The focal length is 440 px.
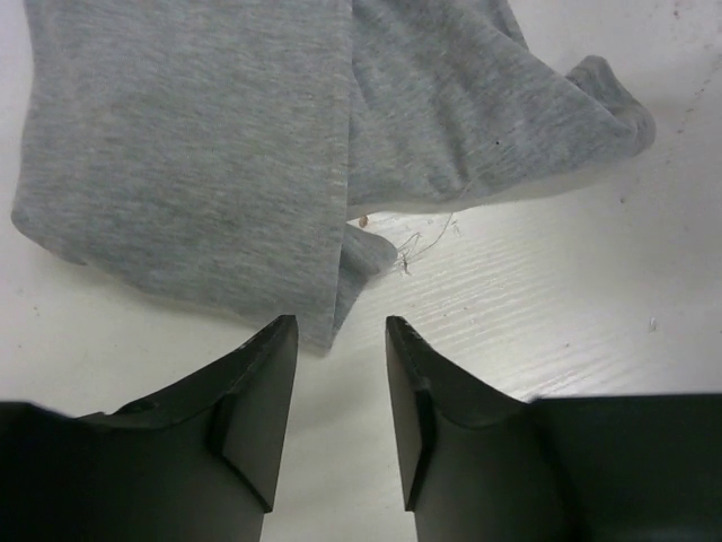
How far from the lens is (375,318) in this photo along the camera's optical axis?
0.659 ft

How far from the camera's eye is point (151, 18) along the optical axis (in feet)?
0.660

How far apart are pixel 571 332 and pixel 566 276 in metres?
0.026

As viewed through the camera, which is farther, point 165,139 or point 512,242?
point 512,242

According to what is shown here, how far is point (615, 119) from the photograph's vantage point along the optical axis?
0.583 ft

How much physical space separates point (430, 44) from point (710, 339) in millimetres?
192

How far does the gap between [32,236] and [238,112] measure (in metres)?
0.095

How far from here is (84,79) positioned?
0.185 meters

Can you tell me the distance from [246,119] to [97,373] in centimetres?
13.0

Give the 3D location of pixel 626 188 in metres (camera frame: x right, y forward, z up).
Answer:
(0.132, 0.209, 0.043)

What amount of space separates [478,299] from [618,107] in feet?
0.380

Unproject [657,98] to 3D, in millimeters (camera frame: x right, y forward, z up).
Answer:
(149, 213, 87)

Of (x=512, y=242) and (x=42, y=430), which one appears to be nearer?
(x=42, y=430)

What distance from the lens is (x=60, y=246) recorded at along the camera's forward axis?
170 mm

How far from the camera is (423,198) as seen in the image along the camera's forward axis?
201 mm

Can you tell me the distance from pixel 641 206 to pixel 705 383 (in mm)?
89

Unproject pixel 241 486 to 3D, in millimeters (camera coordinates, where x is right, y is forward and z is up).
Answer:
(-21, 81, -39)

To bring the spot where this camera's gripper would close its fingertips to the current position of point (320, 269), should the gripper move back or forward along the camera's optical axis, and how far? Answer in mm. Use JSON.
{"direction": "forward", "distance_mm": 33}

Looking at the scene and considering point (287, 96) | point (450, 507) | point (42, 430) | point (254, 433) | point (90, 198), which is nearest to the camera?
point (42, 430)

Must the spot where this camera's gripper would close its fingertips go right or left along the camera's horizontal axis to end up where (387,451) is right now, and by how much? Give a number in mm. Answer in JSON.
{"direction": "right", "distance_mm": 20}

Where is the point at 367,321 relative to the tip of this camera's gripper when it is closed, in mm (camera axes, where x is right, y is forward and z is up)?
(11, 51, -3)

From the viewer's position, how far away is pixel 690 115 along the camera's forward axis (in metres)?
0.213

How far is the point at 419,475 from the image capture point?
2.89 inches

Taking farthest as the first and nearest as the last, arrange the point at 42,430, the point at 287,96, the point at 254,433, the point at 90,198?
the point at 287,96
the point at 90,198
the point at 254,433
the point at 42,430

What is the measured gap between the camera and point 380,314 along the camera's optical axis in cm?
20.1

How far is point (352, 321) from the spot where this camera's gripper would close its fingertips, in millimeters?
51
